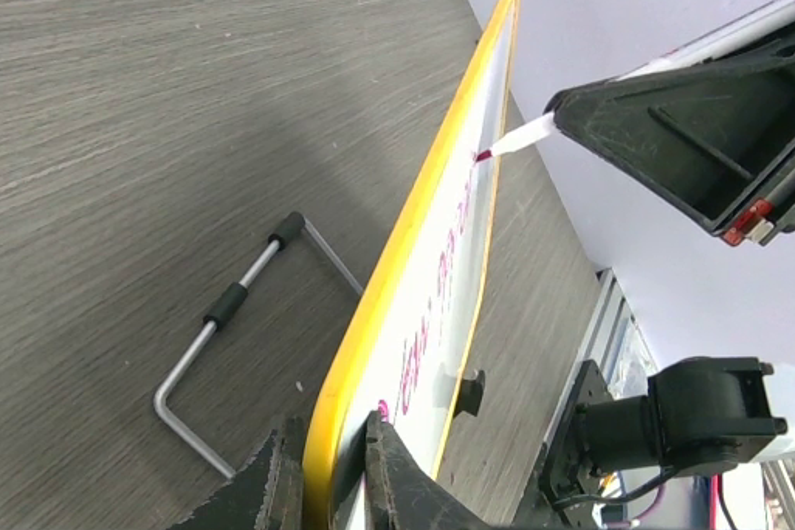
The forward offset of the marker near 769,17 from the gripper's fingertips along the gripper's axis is 16.1 cm.
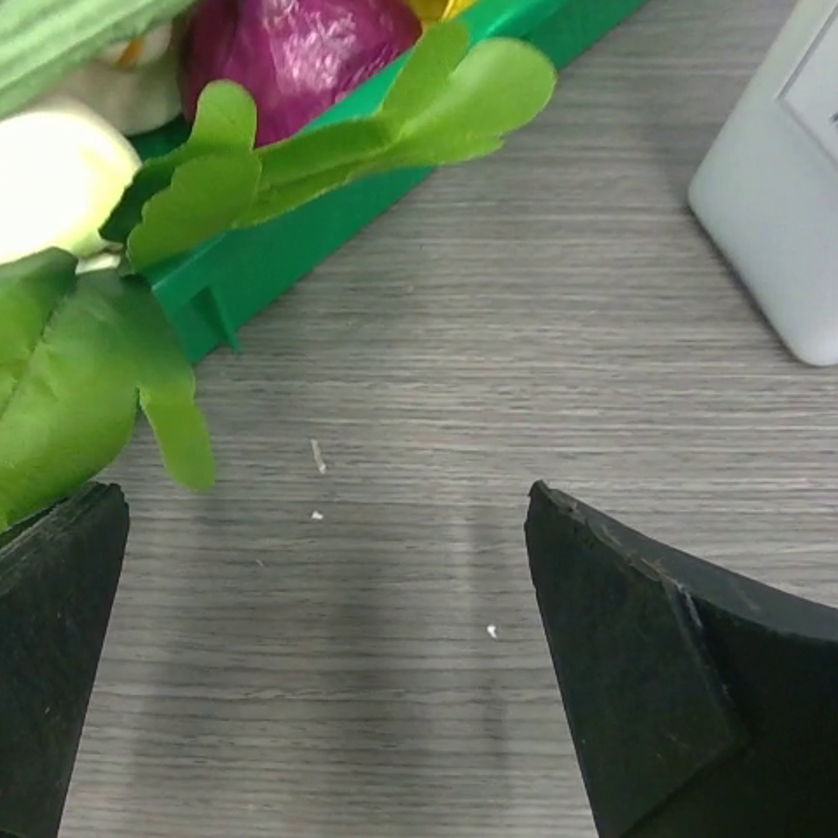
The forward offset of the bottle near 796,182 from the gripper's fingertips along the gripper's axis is 7.9 cm.
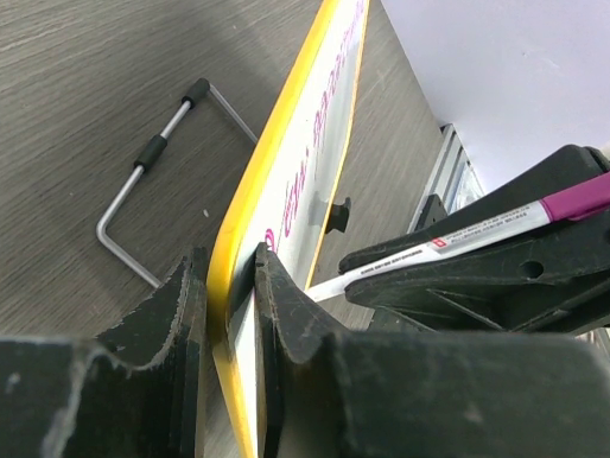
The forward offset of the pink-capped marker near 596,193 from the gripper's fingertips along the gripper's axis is 4.0 cm.
